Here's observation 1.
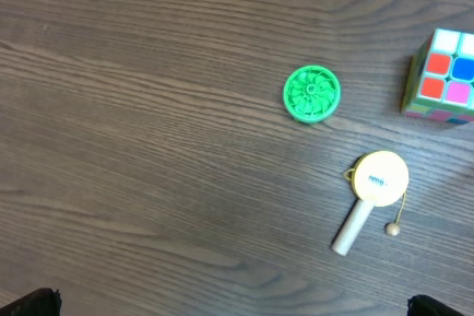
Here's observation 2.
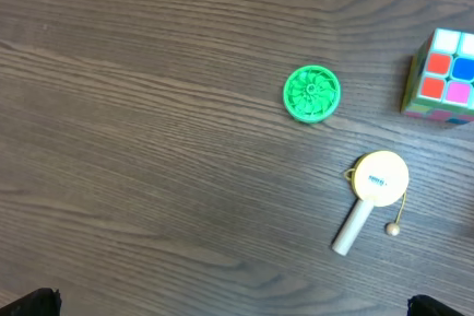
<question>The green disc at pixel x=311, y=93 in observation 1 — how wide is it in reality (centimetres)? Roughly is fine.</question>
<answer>5 centimetres.</answer>
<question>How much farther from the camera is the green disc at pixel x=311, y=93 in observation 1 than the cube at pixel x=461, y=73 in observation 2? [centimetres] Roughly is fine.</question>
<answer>6 centimetres.</answer>
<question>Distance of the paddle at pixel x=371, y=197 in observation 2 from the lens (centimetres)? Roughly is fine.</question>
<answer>32 centimetres.</answer>
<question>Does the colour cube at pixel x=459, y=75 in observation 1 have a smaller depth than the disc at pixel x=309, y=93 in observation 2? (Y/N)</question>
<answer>Y.</answer>
